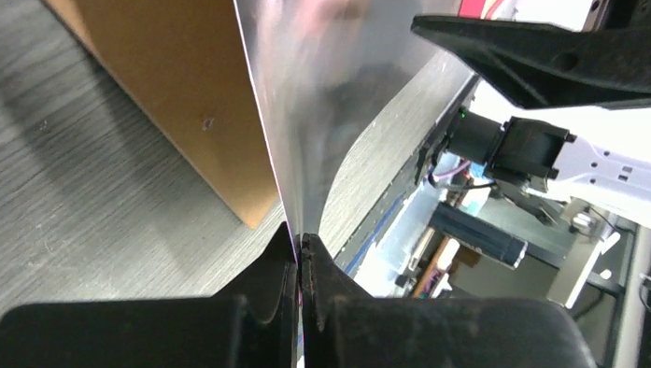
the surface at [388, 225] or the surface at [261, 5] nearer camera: the surface at [261, 5]
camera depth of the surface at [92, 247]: 4.5 inches
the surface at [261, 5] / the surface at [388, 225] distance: 16.4 inches
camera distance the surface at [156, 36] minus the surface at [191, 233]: -2.2 inches
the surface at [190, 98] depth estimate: 4.7 inches
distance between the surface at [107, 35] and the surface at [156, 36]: 0.5 inches
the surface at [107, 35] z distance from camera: 3.5 inches
